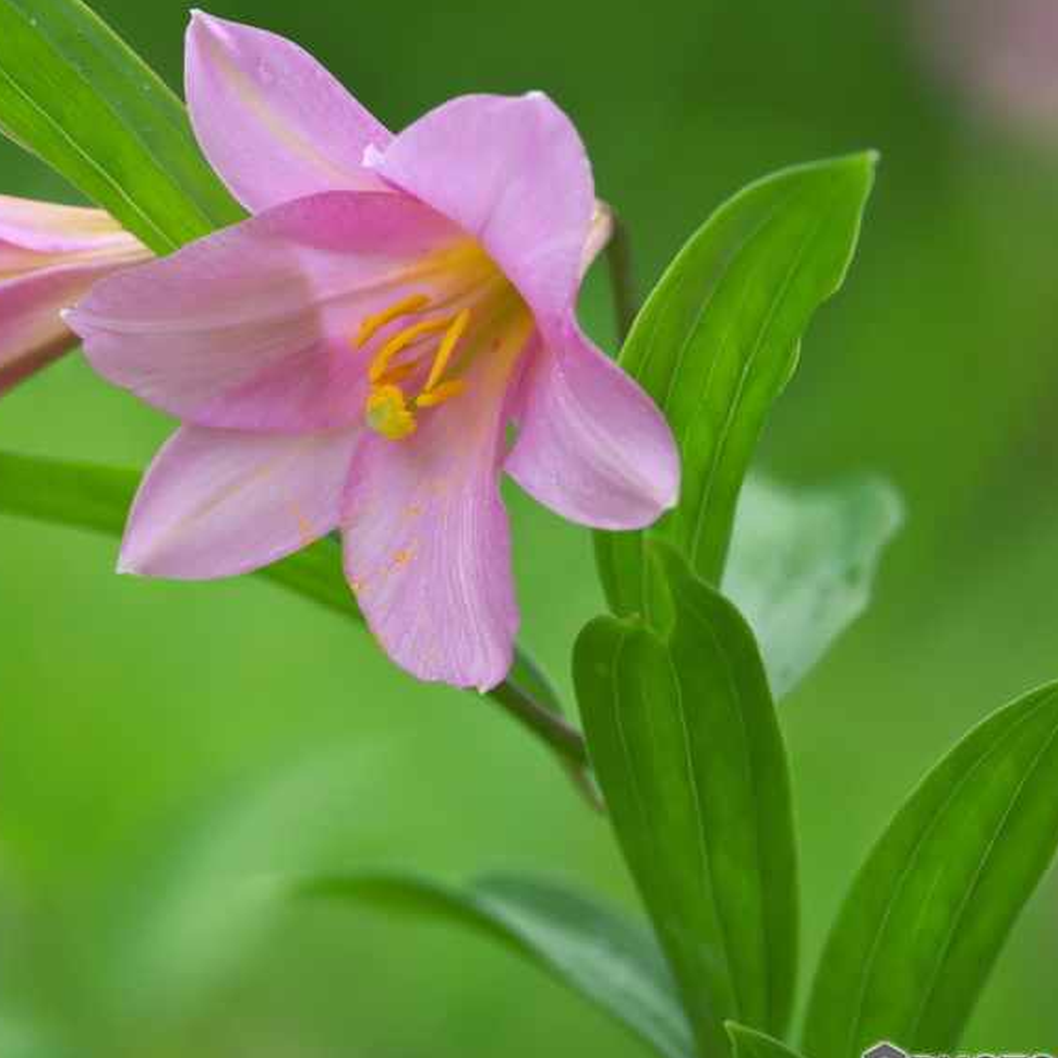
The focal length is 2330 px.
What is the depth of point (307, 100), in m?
0.217
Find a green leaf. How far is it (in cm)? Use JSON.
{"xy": [697, 800], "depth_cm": 23.1}
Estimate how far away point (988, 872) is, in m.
0.231
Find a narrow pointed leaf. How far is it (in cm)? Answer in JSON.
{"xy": [109, 516], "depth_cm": 25.1}
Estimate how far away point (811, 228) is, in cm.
21.9
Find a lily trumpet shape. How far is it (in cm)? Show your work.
Pixel: (379, 353)
Edges: (237, 24), (497, 682)
Size in pixels = sqrt((497 - 237)^2 + (682 - 24)^2) = 708 px
Physical size: about 6.9 cm
Depth = focal length * physical size / size in pixels = 2330 * 6.9 / 708 = 22.7 cm
